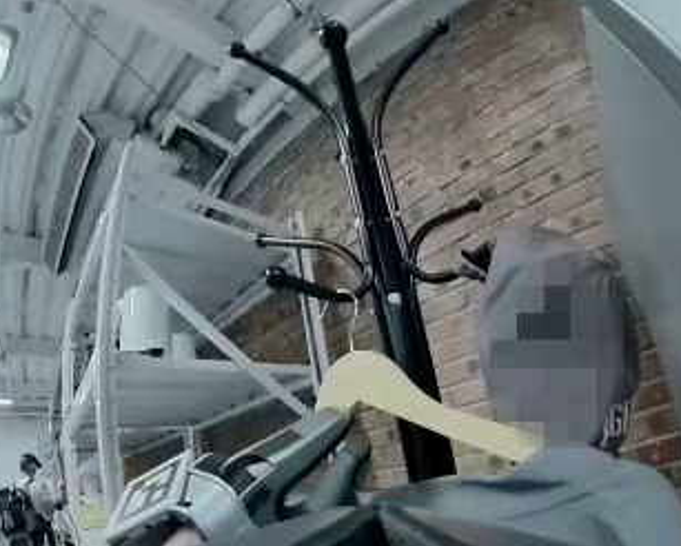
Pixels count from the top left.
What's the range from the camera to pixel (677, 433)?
Roughly 16.4 inches from the viewpoint.
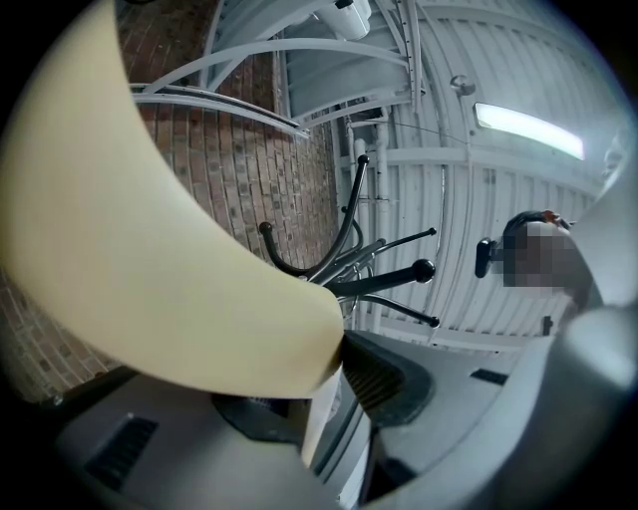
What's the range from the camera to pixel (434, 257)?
Roughly 54.5 inches from the viewpoint.
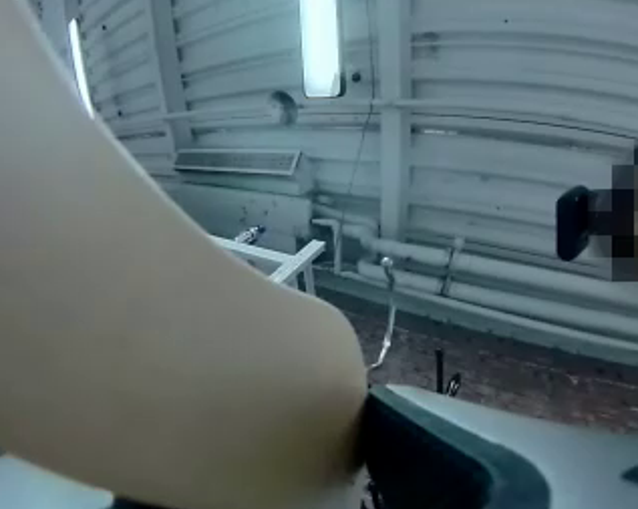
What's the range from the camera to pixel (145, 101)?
Roughly 101.2 inches from the viewpoint.
